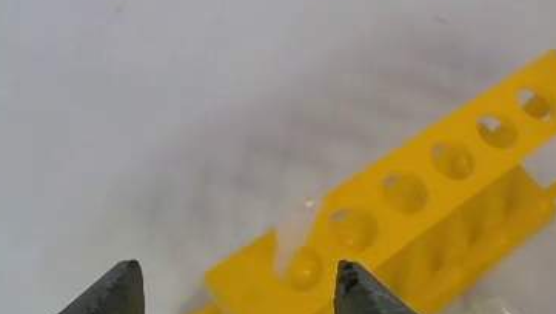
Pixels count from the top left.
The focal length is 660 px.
distance from camera to the point at (176, 143)?
388 mm
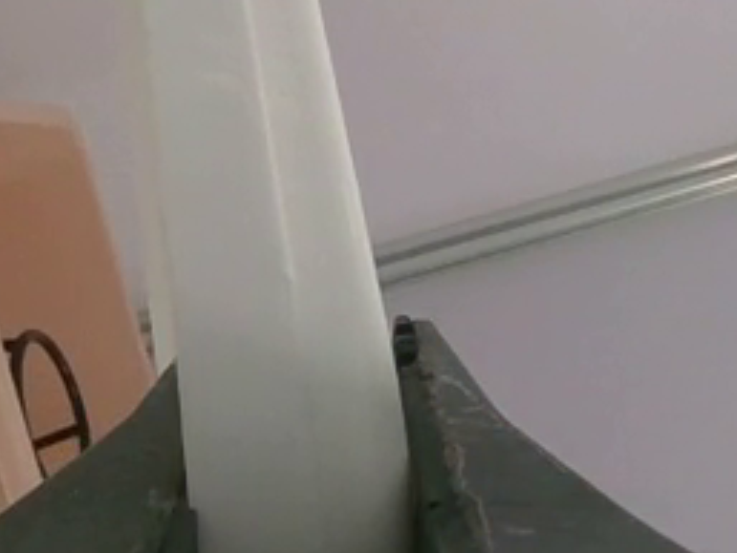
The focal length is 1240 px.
distance from camera to the point at (511, 4)?
790 mm
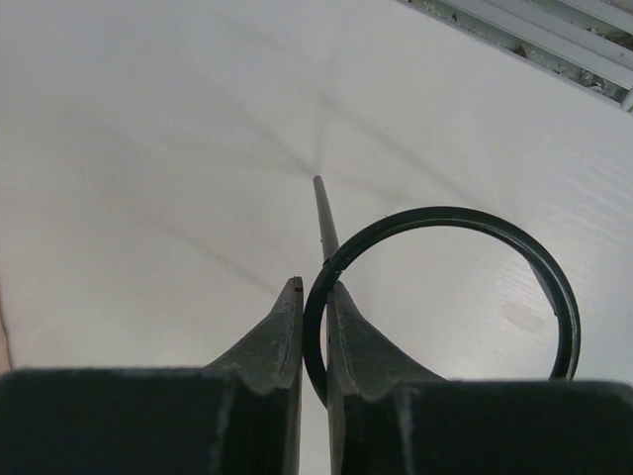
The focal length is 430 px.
distance from camera to the point at (227, 53)?
255 mm
